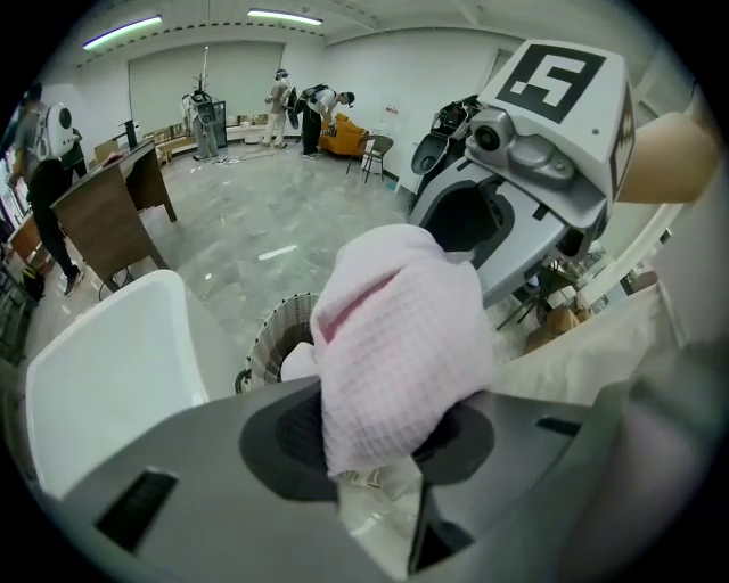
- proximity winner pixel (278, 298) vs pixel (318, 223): pixel (278, 298)
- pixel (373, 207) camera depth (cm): 182
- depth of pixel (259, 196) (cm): 146
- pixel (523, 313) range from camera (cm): 139
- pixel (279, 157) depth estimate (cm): 229
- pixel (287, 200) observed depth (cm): 151
